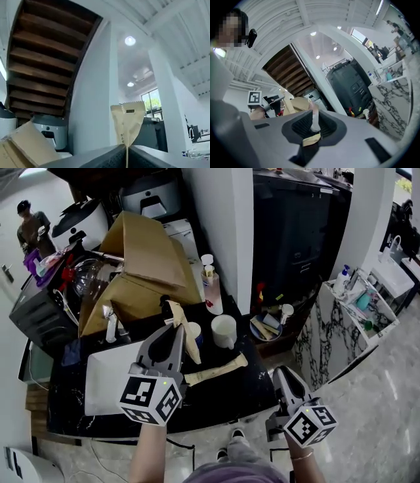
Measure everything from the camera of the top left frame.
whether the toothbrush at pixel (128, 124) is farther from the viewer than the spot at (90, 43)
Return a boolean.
false

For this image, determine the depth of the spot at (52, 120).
110.0 centimetres

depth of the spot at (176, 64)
225.0 centimetres

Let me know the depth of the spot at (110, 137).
56.1 centimetres

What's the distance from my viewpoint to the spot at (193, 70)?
205.7 centimetres

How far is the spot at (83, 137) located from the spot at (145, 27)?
190.3 centimetres

